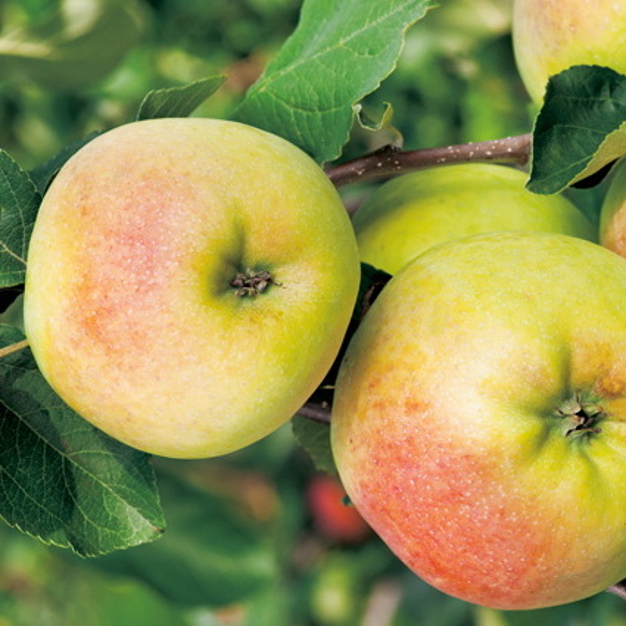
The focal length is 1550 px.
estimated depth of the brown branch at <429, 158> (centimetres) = 35.1
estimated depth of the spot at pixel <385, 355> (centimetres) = 31.6
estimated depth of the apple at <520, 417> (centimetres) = 30.5
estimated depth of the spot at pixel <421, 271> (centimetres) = 32.5
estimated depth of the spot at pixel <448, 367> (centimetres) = 30.8
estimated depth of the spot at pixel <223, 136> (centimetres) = 31.2
